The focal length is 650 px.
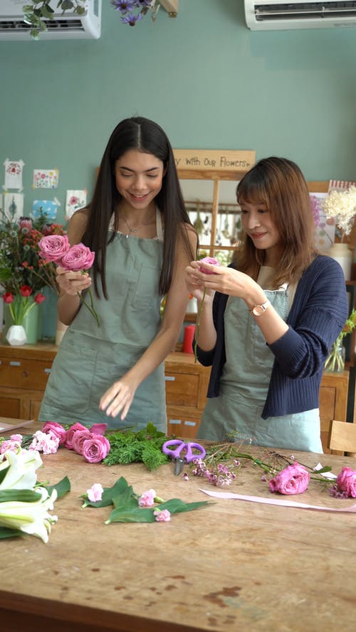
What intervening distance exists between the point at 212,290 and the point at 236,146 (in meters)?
2.68

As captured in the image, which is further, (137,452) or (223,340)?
(223,340)

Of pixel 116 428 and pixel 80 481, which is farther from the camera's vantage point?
pixel 116 428

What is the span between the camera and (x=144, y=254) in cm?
234

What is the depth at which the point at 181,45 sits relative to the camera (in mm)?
4543

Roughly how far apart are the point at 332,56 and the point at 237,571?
3.97 m

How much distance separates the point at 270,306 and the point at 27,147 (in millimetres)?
3548

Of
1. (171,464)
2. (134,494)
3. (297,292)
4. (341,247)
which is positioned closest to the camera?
(134,494)

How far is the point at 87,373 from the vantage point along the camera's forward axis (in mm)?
2295

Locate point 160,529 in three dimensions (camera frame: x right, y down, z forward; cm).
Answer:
(-4, 43, 130)

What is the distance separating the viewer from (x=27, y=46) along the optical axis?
4.82m

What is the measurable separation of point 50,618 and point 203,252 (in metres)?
3.70

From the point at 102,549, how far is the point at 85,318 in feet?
4.09

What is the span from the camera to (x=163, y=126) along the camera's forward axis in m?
4.63

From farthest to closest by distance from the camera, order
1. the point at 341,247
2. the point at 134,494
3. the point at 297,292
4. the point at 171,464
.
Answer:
1. the point at 341,247
2. the point at 297,292
3. the point at 171,464
4. the point at 134,494

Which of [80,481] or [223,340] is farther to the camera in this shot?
[223,340]

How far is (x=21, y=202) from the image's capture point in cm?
491

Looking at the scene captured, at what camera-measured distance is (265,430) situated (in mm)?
2055

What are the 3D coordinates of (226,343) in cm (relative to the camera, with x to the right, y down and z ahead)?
(17, 9, 220)

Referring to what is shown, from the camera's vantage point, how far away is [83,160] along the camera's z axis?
479 centimetres

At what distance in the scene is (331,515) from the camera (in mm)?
1447

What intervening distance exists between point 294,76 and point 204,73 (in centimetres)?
62

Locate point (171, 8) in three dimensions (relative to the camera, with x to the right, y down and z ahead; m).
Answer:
(-0.04, -2.09, 4.39)
